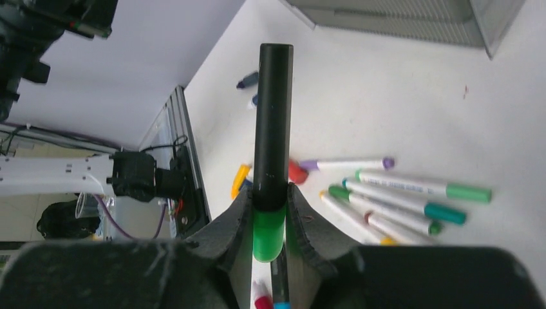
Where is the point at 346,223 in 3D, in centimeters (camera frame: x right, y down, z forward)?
(8.2, 7.6, 31.5)

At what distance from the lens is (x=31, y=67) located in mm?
266

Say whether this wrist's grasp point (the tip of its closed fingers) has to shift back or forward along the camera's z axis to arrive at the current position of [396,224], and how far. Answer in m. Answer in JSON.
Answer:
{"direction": "forward", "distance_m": 0.122}

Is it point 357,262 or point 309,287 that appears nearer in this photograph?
point 357,262

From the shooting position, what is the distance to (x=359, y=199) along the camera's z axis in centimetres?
30.1

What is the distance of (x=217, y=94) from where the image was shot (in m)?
0.592

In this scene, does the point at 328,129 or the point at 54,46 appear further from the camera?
the point at 54,46

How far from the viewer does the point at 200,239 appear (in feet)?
0.251

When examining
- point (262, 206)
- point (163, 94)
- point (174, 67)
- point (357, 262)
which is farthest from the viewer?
point (163, 94)

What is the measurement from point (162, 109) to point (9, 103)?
52.5 centimetres

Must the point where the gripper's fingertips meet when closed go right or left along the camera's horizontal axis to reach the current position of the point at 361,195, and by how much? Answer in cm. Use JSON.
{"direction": "right", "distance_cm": 9.8}

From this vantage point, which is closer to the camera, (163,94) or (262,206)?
(262,206)

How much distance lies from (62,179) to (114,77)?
1.137 feet

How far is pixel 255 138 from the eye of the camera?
4.73 inches

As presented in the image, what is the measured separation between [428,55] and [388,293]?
1.075 ft

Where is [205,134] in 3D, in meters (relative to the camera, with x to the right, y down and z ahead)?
(-0.146, -0.049, 0.593)

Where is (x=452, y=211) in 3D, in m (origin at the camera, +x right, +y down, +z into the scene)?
(0.156, 0.047, 0.240)

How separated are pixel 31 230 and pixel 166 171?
2.542m

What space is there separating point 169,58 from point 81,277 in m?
0.769

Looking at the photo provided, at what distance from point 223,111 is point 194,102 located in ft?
0.474

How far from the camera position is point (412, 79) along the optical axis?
0.299 m

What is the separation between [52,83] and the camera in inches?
25.79

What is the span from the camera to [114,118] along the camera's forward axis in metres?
0.790

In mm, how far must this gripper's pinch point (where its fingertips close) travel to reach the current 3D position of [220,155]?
395

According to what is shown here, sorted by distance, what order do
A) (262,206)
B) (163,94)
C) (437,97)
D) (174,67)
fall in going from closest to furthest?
(262,206) < (437,97) < (174,67) < (163,94)

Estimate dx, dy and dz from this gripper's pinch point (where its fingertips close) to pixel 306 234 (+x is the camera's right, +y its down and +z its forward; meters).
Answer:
(0.011, 0.004, -0.069)

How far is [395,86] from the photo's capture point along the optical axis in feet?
1.022
